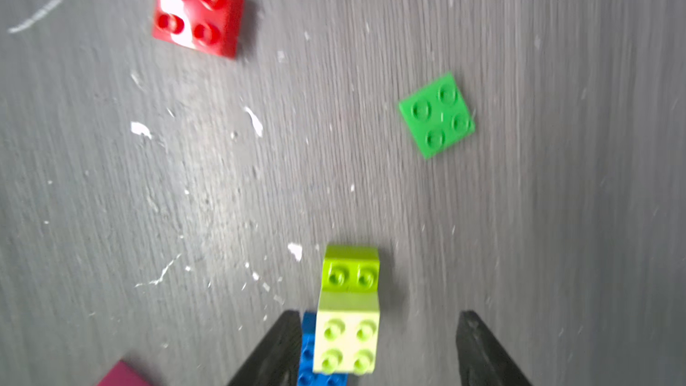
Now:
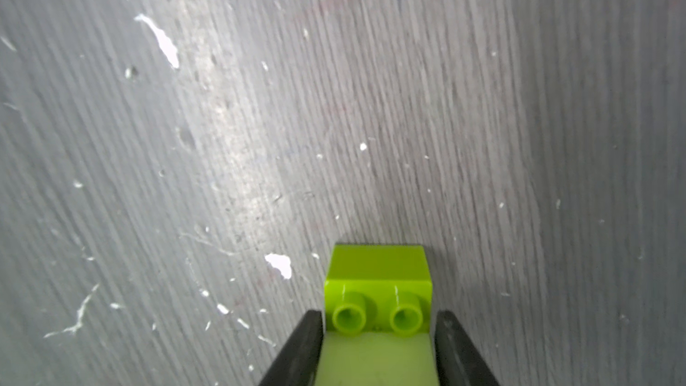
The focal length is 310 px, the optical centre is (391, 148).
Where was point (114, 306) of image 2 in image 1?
[187, 268]
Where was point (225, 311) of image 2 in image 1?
[257, 278]
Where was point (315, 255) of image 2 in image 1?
[317, 247]
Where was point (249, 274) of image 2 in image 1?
[276, 255]
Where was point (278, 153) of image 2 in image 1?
[306, 187]
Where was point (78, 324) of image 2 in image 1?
[160, 279]
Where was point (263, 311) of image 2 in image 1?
[280, 280]
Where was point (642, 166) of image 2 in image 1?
[495, 214]
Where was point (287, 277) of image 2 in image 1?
[298, 259]
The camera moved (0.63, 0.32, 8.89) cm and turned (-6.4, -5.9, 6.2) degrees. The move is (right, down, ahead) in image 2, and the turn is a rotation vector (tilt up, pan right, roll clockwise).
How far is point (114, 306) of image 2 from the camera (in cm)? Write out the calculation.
Same point in image 1: (187, 268)
Lens distortion: small, but non-square pixels can throw off triangulation
Depth by eye ~ 11.1 cm
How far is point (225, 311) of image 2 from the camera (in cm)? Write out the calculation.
Same point in image 1: (257, 278)
Lens distortion: small, but non-square pixels can throw off triangulation
Depth by eye ~ 11.2 cm
